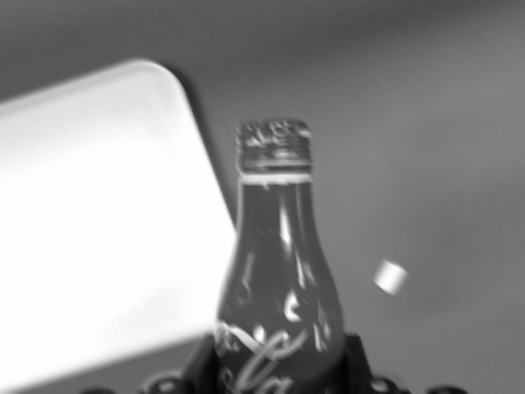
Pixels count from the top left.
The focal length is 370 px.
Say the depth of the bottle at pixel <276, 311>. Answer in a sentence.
The camera is 12.5 centimeters from the bottle at pixel <276, 311>.

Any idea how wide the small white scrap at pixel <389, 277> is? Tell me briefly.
Roughly 3.0 centimeters.

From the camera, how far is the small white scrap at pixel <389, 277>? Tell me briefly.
Around 38.7 centimeters.

